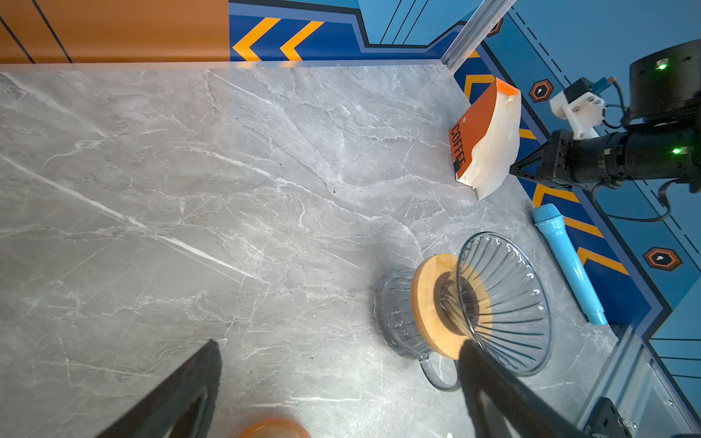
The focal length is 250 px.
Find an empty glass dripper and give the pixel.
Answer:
(504, 303)

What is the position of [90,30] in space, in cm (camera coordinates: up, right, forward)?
(21.7, -31.8, 31.0)

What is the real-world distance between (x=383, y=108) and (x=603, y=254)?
57.8 cm

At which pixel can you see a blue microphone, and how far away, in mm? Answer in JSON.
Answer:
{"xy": [569, 261], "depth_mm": 500}

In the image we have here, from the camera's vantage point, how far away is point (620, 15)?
44.6 cm

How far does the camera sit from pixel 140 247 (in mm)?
266

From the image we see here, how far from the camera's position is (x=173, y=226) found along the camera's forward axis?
0.28 m

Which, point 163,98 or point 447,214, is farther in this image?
point 447,214

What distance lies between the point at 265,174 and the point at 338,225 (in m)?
0.13

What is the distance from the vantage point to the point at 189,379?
7.4 centimetres

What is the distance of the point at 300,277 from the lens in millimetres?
317

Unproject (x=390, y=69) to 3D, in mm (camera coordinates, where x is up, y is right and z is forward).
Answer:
(303, 108, 554)

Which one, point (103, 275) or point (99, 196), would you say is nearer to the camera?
point (103, 275)

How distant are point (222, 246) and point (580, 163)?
1.580 ft

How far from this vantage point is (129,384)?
0.23 meters

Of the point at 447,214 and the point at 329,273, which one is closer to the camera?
the point at 329,273

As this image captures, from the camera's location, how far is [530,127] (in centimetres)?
60.0

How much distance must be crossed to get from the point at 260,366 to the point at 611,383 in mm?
632

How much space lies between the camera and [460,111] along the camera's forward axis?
601 mm
